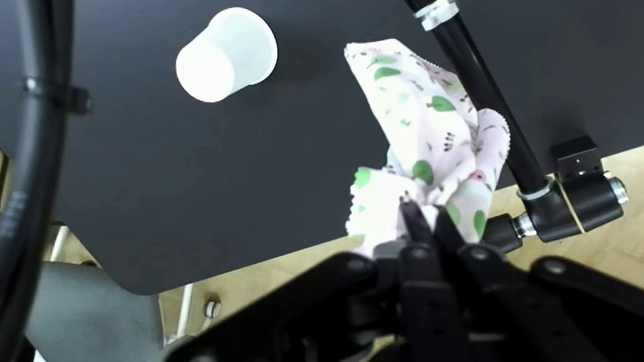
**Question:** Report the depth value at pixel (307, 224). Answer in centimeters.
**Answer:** about 67.6 cm

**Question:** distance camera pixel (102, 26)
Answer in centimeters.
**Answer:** about 58.2 cm

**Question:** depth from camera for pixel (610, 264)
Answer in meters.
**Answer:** about 1.353 m

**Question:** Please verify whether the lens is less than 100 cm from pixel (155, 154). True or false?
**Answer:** true

